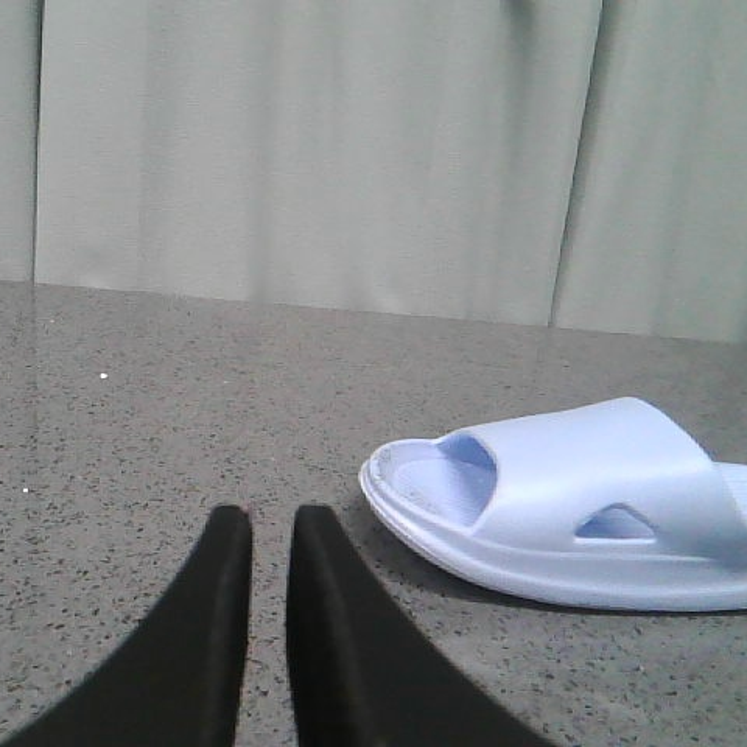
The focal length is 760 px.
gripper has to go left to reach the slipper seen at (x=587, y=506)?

no

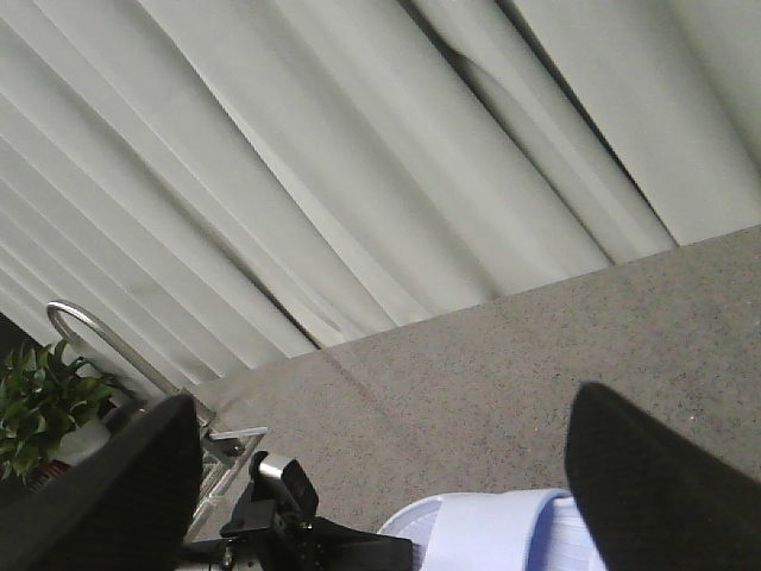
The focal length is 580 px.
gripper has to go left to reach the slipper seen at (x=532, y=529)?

no

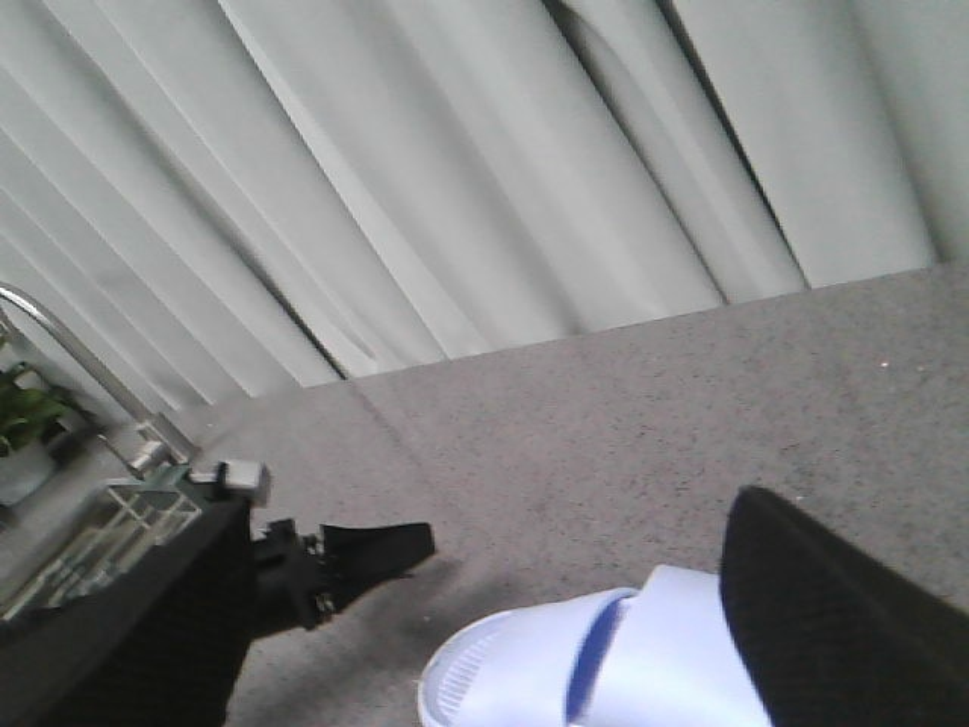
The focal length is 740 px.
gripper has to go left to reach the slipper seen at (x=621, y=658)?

no

